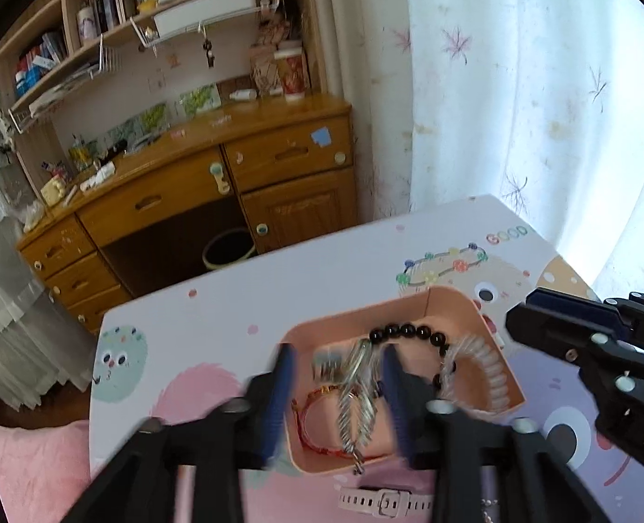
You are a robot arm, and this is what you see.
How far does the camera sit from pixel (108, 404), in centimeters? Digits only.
24.1
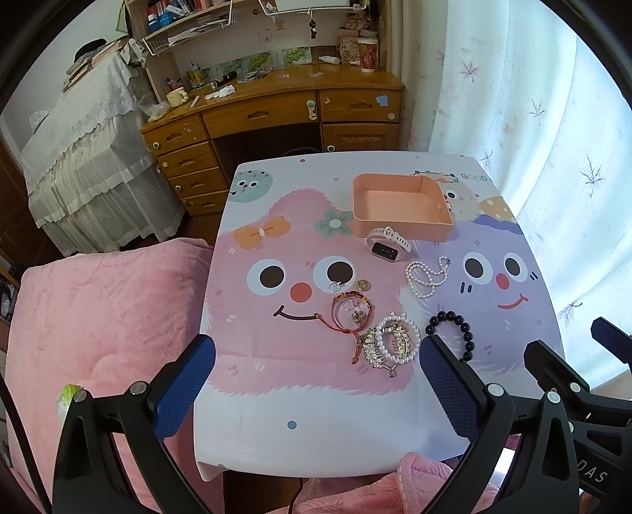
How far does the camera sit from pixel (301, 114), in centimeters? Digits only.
84.3
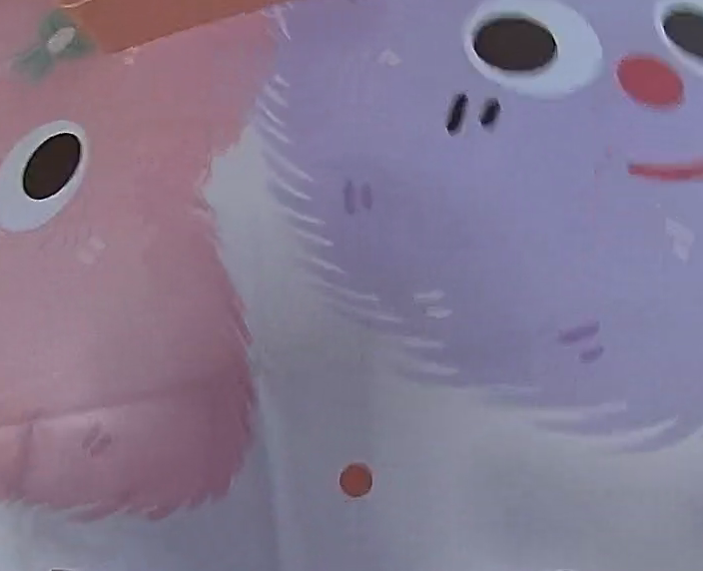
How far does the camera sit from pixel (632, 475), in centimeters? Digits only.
20.3
